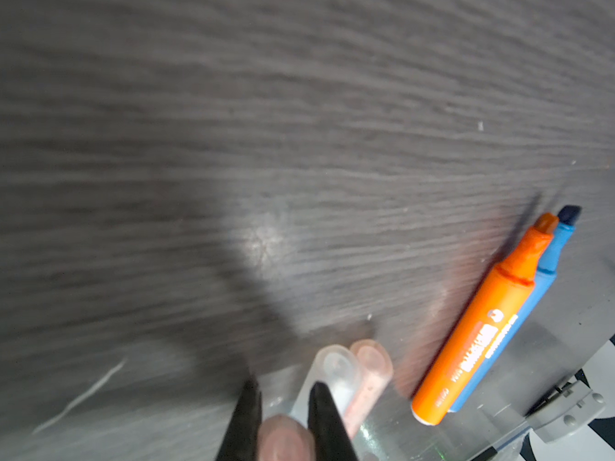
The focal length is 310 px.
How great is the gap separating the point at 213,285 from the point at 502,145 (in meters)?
0.088

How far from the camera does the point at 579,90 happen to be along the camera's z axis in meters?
0.098

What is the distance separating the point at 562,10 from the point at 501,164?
37mm

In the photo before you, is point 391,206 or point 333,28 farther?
point 391,206

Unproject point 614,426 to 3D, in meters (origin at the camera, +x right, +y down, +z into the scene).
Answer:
(0.529, 0.319, 0.581)

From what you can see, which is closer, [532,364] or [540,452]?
[532,364]

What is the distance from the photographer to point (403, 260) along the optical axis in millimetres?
99

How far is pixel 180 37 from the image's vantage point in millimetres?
41

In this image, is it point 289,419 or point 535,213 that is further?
point 535,213

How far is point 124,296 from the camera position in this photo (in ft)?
0.185

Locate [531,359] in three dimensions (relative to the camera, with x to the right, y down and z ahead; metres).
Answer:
(0.202, 0.110, 0.298)

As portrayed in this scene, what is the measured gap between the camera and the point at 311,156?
62 millimetres

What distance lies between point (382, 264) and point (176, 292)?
5.9cm

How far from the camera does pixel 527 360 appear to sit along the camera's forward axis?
11.64 inches

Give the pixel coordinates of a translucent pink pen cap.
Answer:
(284, 456)

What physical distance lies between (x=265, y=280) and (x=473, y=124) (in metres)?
0.064

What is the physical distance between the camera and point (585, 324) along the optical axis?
0.340 m

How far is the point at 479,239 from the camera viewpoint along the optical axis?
118 mm
